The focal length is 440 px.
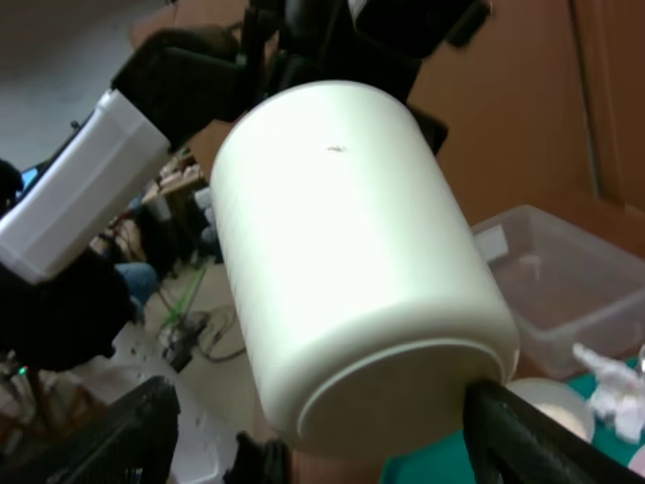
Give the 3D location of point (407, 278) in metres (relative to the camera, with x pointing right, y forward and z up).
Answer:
(0.016, 0.082, -0.007)

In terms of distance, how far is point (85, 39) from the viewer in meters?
3.637

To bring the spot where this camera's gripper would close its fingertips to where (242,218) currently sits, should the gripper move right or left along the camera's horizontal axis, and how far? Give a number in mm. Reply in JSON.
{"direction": "left", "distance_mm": 19}

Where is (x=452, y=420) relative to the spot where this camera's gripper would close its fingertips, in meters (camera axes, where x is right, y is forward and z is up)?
(0.032, 0.010, -0.009)

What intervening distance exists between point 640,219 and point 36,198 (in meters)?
0.958

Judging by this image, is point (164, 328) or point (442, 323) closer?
point (442, 323)

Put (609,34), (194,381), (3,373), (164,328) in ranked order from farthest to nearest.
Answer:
1. (164,328)
2. (194,381)
3. (3,373)
4. (609,34)

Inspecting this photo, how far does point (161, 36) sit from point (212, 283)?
3.393 m

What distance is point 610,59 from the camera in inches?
31.33

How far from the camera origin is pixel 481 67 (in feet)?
2.933

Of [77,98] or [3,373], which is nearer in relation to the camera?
[3,373]

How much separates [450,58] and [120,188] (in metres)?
0.777

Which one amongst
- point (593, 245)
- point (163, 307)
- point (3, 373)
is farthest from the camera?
point (163, 307)

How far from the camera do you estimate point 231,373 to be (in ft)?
7.987

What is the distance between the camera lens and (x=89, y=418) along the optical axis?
2017 mm

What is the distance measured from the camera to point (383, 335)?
79 millimetres

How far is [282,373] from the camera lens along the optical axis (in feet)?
0.283

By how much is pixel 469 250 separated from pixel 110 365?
15.13 inches

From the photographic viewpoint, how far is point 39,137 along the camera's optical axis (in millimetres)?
3699

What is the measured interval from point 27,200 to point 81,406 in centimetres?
218.0

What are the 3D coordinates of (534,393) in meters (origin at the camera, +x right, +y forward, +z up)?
(0.270, 0.554, -0.193)

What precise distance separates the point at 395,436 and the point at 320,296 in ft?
0.146

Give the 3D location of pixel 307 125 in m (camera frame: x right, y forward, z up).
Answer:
(-0.004, 0.113, 0.030)

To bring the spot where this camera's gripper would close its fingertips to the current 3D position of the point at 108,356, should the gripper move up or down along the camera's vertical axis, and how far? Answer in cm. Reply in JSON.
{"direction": "down", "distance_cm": 6.8}

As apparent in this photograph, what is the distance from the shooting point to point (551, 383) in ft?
1.770

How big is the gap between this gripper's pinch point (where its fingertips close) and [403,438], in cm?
2.7

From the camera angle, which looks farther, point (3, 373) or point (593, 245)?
point (3, 373)
